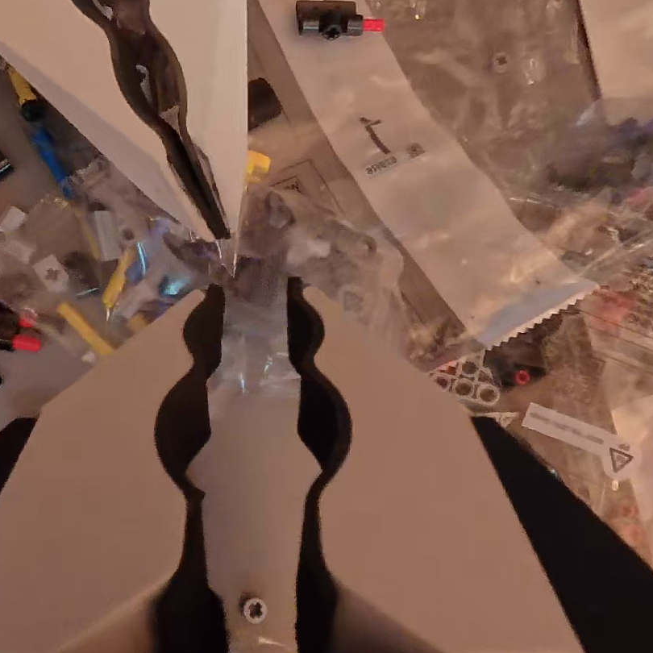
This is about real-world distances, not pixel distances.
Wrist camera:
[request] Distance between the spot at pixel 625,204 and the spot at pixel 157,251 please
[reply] About 0.168 metres apart.
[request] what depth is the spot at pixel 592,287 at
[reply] 0.217 metres.
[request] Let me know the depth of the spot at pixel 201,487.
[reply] Looks like 0.210 metres.
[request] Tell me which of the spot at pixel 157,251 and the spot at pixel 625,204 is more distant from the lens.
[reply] The spot at pixel 625,204.
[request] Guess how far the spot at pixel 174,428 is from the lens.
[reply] Roughly 0.095 metres.
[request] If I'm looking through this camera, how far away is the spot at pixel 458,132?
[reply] Roughly 0.263 metres from the viewpoint.
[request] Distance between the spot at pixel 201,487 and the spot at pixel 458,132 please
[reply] Around 0.166 metres.
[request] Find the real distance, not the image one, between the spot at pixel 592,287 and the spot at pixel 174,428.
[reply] The distance is about 0.163 metres.
